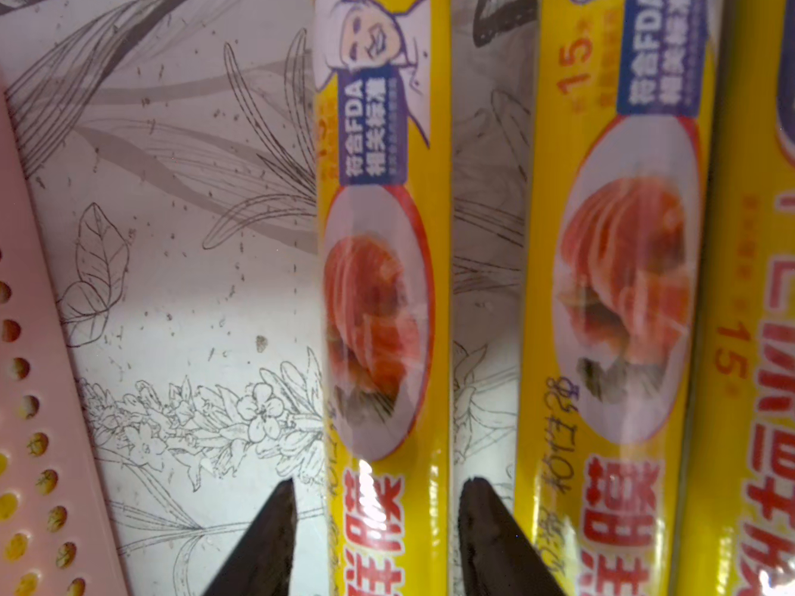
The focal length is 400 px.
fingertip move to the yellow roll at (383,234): Left by 0.000 metres / up by 0.051 metres / forward by 0.034 metres
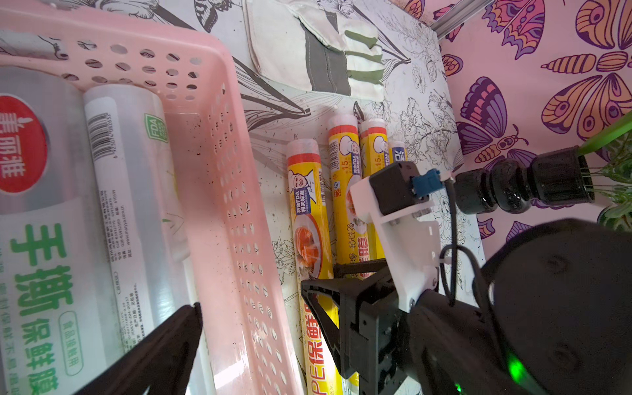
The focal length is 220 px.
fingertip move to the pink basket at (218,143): Left by 0.077 metres / up by 0.036 metres / forward by 0.133 metres
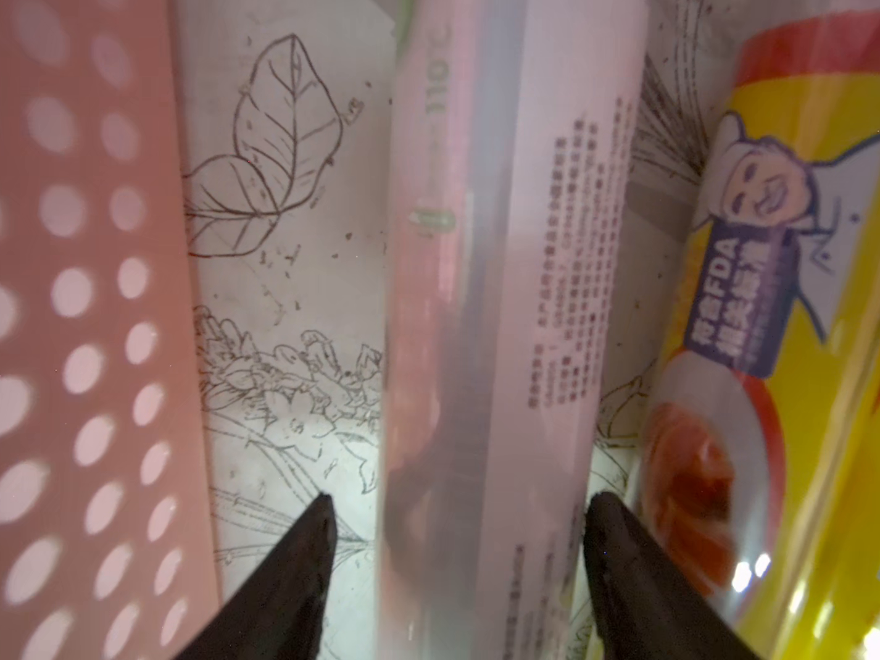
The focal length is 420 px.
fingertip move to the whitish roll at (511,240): Right by 0.007 metres / up by 0.064 metres / back by 0.002 metres
